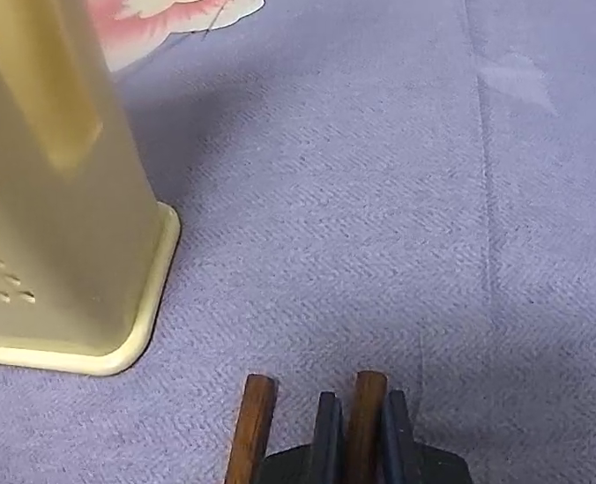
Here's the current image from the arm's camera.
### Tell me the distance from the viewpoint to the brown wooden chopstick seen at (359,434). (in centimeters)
Somewhere near 12.1 centimeters.

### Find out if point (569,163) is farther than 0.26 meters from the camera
No

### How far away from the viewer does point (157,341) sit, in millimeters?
Estimated at 150 millimeters.

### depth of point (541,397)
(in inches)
4.7 inches, roughly.

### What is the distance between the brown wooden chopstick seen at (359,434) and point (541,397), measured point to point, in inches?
The distance is about 1.8 inches.

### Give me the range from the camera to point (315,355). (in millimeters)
Close to 139 millimeters.

